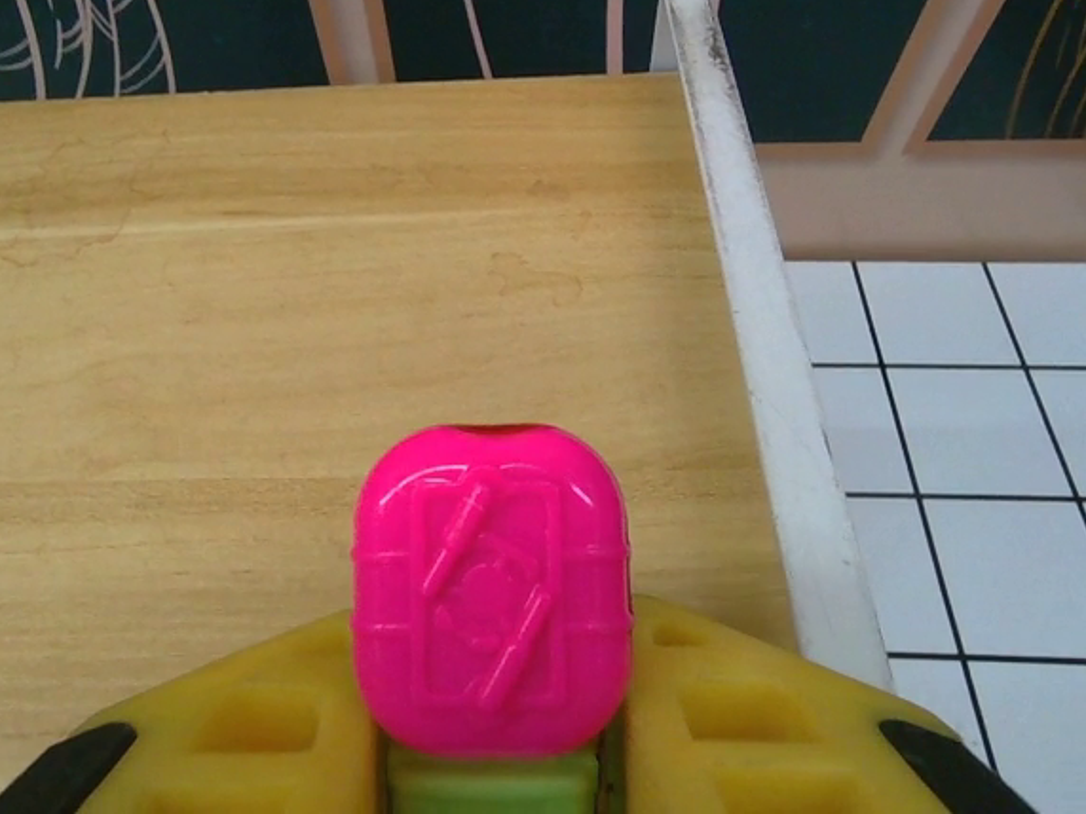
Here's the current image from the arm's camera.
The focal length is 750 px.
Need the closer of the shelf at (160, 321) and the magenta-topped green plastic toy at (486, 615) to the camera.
The magenta-topped green plastic toy
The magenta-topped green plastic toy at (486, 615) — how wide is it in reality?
About 2.4 centimeters
